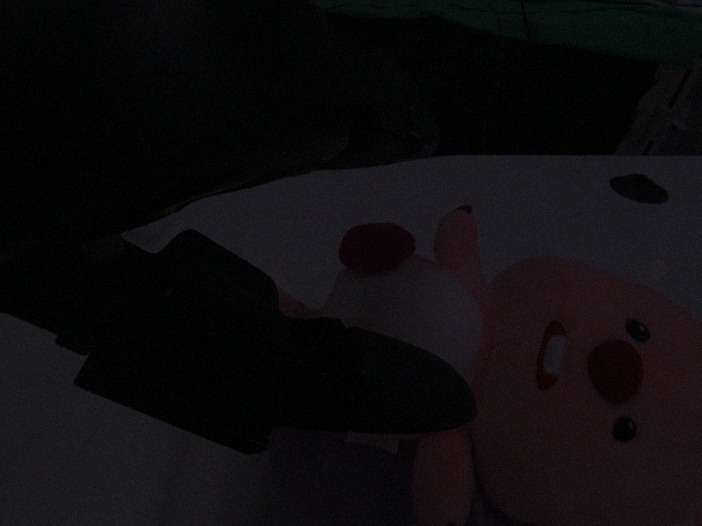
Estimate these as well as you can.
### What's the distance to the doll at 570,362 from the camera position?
approximately 17.6 centimetres

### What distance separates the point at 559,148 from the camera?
approximately 81.4 centimetres

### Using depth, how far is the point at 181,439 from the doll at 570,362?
approximately 20.2 centimetres

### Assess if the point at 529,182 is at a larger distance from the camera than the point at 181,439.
yes

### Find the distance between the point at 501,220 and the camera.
approximately 41.9 centimetres

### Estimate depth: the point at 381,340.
approximately 10.5 centimetres

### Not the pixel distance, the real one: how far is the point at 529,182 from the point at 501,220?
approximately 9.3 centimetres

